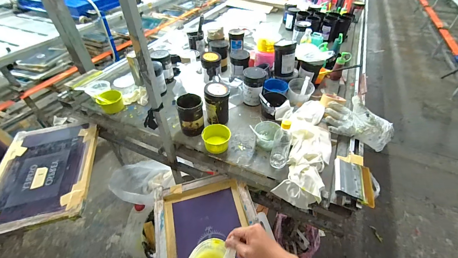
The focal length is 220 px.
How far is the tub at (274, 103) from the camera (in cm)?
105.0
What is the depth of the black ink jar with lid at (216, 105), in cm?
98.2
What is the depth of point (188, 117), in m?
0.883
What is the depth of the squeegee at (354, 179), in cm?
75.3
